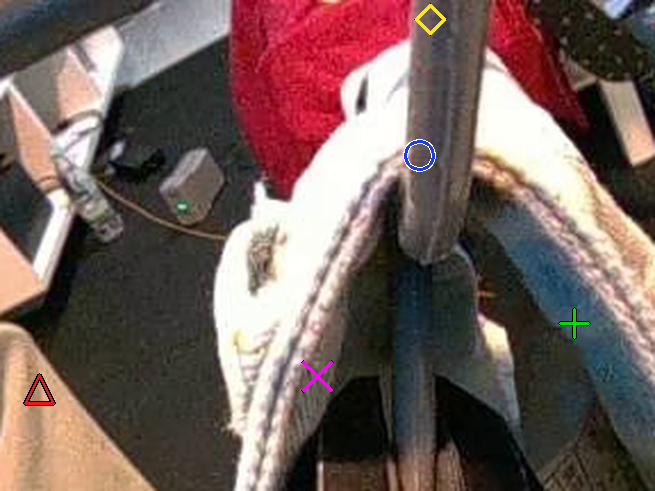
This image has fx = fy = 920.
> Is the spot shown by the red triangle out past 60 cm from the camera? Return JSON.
{"value": false}
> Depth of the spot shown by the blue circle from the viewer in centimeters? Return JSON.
{"value_cm": 7.6}
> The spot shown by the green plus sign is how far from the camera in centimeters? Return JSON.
{"value_cm": 8.8}
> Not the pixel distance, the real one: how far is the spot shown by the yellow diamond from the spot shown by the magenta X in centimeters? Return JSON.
{"value_cm": 3.3}
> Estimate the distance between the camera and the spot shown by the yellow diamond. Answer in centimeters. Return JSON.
{"value_cm": 6.8}
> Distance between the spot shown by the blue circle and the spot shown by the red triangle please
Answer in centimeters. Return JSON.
{"value_cm": 35.6}
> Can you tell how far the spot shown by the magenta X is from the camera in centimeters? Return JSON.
{"value_cm": 8.2}
